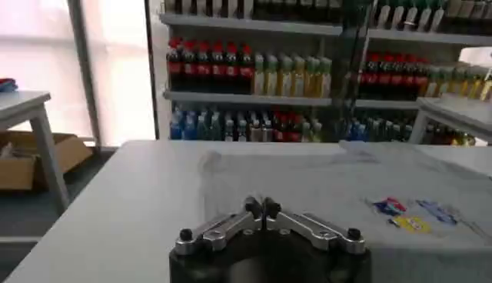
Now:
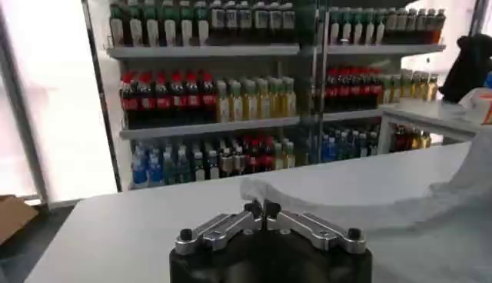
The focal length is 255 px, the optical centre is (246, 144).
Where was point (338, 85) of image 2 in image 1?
[378, 72]
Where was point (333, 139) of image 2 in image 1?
[363, 126]
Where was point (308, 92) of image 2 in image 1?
[344, 76]
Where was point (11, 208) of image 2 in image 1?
[72, 146]
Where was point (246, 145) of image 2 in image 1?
[275, 120]
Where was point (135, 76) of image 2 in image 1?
[182, 42]
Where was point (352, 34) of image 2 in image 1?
[403, 19]
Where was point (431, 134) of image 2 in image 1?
[475, 137]
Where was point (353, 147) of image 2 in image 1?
[384, 137]
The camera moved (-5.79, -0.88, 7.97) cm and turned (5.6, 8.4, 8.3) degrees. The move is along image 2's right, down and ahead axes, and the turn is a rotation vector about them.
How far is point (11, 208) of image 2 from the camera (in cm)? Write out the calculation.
In image 1: (72, 146)
Lens distortion: small
With the camera's turn undone = (72, 146) rotated by (-5.6, -8.4, -8.3) degrees = (13, 204)
Disparity in y = 204 − 208 = -4 px, too small to triangulate
Depth ≈ 148.6 cm
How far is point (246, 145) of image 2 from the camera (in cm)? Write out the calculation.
In image 1: (275, 120)
Lens distortion: small
With the camera's turn undone = (275, 120) rotated by (-5.6, -8.4, -8.3) degrees = (236, 144)
Disparity in x = 236 − 246 = -10 px
Pixels from centre = 236 − 246 = -10 px
Depth = (focal length × move right − pixels from centre × move ahead) ÷ disparity = (255 × (-5.79) − (-10) × 7.97) ÷ (-10) = (-1476.45 − (-79.7)) ÷ (-10) = -1396.75 ÷ (-10) = 139.7 cm
